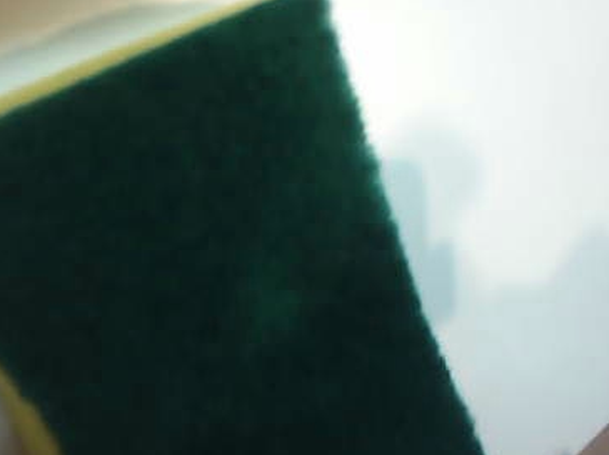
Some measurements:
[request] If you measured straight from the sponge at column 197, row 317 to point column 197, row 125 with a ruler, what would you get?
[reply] 28 millimetres.
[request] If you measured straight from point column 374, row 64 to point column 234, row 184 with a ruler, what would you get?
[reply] 64 millimetres.
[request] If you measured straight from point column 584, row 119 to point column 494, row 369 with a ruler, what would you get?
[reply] 75 millimetres.
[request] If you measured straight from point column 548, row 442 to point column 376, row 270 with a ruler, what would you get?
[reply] 113 millimetres.
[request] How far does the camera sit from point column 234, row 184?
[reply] 114 millimetres.
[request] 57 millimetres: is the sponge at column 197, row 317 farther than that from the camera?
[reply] Yes.
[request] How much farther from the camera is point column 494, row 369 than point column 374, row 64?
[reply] 34 millimetres.
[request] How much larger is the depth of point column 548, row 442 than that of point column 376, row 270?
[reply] 82 millimetres.
